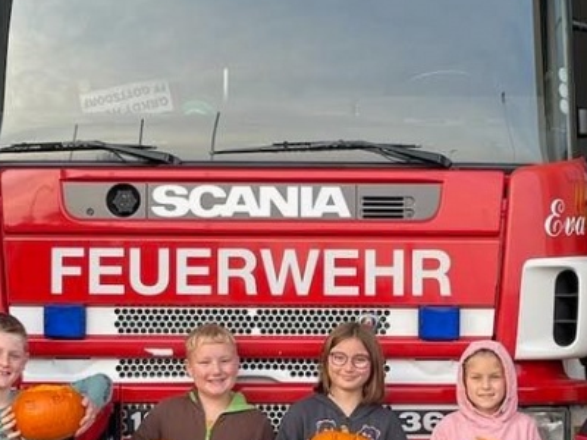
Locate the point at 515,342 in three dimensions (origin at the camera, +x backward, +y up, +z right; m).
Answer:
(-5.89, -0.47, 0.86)

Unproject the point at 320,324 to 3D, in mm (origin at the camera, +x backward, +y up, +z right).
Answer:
(-5946, -406, 105)

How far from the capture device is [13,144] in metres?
6.08

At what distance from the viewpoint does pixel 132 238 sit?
19.4 feet

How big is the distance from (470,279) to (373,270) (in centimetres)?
37

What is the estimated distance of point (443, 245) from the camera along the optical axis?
5.92 meters

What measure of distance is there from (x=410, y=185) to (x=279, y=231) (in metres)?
0.53

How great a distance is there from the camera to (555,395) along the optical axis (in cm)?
590

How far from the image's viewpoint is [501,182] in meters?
5.95

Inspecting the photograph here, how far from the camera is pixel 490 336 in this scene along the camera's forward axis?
19.4 feet

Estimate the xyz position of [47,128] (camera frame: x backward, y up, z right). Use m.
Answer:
(-6.10, 0.36, -0.96)

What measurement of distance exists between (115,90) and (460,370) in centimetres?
181

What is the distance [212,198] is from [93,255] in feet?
1.65

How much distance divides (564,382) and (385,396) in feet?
2.54

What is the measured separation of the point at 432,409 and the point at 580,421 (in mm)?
599

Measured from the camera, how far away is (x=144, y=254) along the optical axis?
233 inches

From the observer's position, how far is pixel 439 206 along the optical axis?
19.5ft

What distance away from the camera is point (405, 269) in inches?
233
